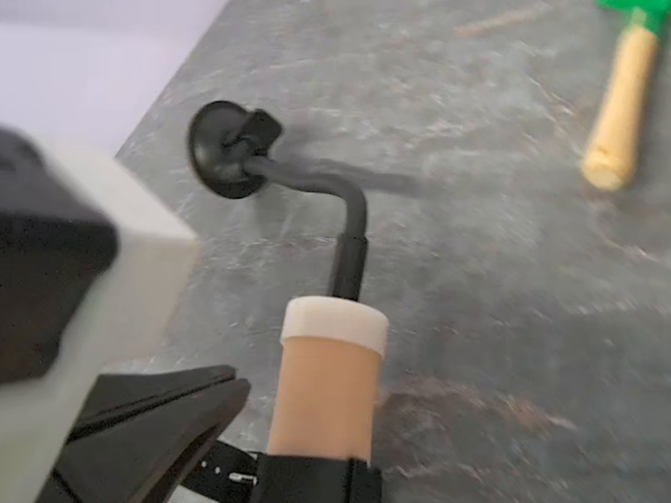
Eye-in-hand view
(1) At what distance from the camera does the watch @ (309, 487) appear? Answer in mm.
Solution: 214 mm
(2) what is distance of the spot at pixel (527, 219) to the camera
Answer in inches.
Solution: 11 in
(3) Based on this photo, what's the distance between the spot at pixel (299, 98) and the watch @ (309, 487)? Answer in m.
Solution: 0.34 m
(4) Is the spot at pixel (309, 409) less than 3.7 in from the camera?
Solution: no
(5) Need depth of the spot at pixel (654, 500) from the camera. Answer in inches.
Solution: 7 in
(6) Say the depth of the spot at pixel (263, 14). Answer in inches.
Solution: 25 in
